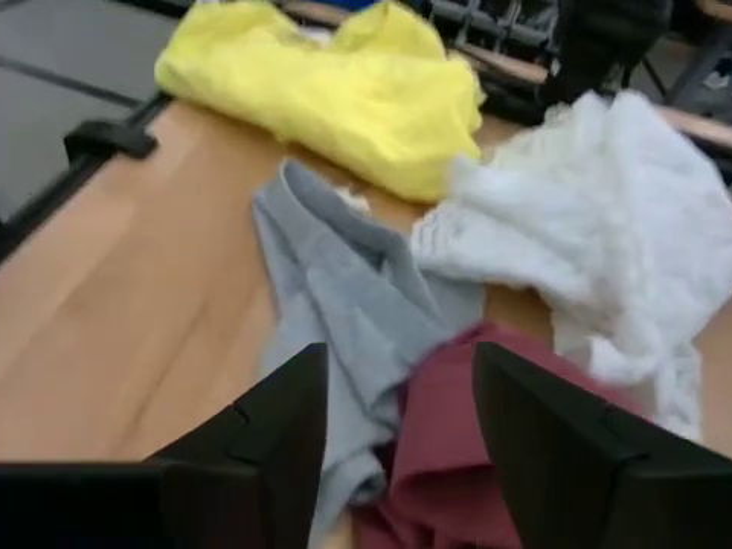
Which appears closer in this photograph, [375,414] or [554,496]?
[554,496]

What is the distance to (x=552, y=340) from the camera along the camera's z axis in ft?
1.062

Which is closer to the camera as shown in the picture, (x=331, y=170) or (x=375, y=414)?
(x=375, y=414)

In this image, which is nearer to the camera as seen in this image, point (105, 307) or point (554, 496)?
point (554, 496)

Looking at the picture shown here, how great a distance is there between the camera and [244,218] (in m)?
0.337

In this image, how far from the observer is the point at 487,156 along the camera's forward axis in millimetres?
402

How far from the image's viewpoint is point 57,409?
22.2 cm

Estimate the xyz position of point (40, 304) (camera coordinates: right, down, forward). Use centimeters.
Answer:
(-17.5, 1.6, 25.5)

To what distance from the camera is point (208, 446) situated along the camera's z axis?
0.198 feet

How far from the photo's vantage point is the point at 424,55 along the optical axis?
0.457 meters

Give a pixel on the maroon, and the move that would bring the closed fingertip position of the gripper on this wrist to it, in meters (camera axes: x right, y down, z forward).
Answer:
(462,443), offset (0.032, 0.050, 0.089)

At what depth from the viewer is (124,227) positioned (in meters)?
0.305

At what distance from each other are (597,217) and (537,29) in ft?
6.274

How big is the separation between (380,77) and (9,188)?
1486mm

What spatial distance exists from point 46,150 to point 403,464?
1.800 metres

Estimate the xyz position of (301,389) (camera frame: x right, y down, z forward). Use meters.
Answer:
(-0.011, 0.019, 0.079)

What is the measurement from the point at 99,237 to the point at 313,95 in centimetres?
19.0

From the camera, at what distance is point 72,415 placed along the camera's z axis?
0.221m
